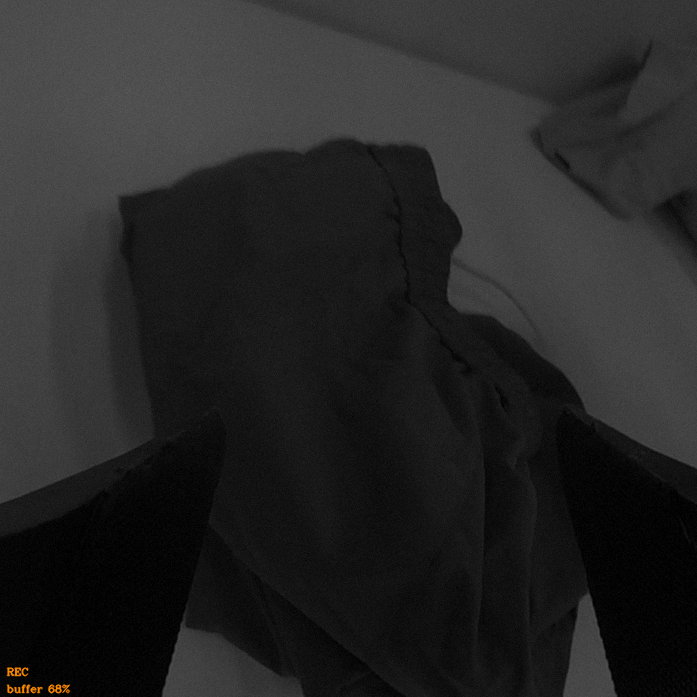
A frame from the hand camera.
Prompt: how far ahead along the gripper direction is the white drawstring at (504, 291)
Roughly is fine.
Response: I'd say 26 centimetres.

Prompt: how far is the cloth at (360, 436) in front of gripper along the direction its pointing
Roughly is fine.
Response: 3 centimetres ahead.

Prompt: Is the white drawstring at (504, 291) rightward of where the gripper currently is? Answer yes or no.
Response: yes

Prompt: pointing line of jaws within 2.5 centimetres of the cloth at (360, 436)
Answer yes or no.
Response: no

